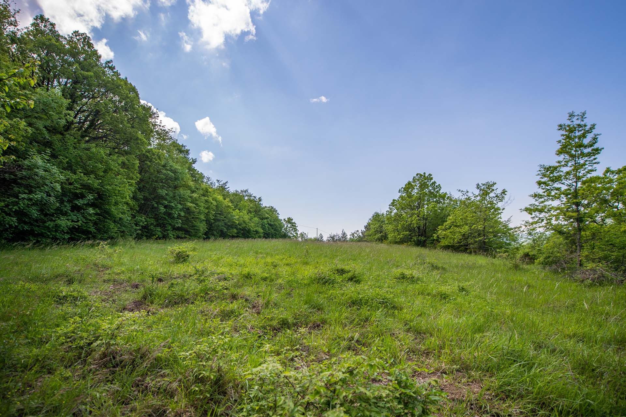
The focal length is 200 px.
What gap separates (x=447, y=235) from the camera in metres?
19.8

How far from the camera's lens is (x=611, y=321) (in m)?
3.45

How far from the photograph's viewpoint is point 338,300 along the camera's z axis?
4008 mm

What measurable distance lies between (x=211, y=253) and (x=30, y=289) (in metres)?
5.18

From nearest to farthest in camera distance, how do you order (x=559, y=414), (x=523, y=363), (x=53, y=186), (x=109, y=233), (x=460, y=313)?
(x=559, y=414) → (x=523, y=363) → (x=460, y=313) → (x=53, y=186) → (x=109, y=233)

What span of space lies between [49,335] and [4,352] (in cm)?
40

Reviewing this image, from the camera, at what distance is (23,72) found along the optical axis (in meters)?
3.21

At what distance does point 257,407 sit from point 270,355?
631 millimetres

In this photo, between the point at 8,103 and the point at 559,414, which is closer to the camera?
the point at 559,414

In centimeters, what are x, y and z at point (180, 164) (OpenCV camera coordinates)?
(-1468, -486, 2219)

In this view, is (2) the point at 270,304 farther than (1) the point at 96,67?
No

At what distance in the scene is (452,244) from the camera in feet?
63.3

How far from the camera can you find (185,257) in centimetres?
682

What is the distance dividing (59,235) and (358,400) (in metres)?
14.4

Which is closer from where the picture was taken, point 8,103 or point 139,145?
point 8,103

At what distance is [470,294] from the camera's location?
468 centimetres

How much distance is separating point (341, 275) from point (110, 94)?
19.1 meters

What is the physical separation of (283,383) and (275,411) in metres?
0.20

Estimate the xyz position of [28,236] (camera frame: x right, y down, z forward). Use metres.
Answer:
(-12.24, 1.21, 8.62)

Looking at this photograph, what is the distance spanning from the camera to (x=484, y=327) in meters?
3.10

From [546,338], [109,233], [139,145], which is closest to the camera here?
[546,338]

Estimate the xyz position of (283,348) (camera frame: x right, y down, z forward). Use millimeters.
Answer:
(-371, 1760, 2518)

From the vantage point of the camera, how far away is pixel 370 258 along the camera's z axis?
8664 mm
